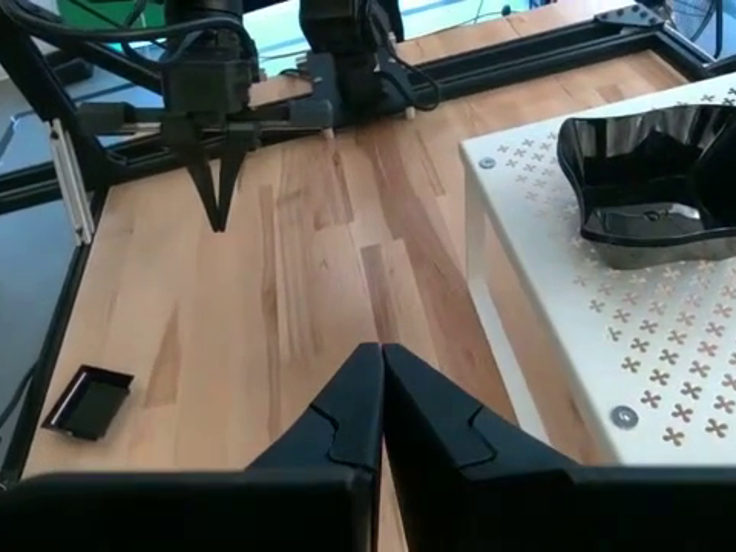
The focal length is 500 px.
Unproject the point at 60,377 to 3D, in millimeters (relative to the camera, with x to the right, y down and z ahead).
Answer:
(-296, 98, 458)

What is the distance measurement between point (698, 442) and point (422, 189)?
0.391m

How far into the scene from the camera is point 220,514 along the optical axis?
1.37 inches

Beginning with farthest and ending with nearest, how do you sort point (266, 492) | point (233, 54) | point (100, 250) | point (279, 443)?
point (100, 250), point (233, 54), point (279, 443), point (266, 492)

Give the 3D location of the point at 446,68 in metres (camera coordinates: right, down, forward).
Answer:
(0.105, -0.280, 0.675)

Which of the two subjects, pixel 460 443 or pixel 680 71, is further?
pixel 680 71

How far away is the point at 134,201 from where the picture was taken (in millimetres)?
624

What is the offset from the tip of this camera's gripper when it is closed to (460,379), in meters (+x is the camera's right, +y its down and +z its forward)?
(0.068, 0.062, 0.283)

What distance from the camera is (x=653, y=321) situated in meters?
0.228

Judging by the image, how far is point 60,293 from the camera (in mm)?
540

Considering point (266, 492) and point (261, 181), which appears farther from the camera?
point (261, 181)

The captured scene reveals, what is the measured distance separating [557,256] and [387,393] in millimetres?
201

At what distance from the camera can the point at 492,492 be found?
49 mm

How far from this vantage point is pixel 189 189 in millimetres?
621

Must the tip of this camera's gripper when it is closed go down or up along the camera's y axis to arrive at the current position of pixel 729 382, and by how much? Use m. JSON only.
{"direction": "down", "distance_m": 0.024}

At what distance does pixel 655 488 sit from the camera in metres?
0.036

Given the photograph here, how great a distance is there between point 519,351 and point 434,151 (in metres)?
0.277

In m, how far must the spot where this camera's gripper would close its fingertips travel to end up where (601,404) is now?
0.138

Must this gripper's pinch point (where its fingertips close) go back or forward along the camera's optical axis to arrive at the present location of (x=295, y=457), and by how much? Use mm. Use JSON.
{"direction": "back", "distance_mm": 50}

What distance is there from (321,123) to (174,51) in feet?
0.380

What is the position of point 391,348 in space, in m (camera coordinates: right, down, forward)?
(0.005, 0.015, 0.104)

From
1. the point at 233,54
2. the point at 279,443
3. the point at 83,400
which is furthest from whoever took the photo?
the point at 83,400

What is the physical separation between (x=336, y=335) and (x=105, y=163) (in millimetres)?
425

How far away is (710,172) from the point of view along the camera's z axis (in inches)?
9.99

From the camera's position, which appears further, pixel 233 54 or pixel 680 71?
pixel 680 71

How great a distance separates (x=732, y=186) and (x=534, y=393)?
7.58 inches

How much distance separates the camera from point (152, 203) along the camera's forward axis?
0.616 metres
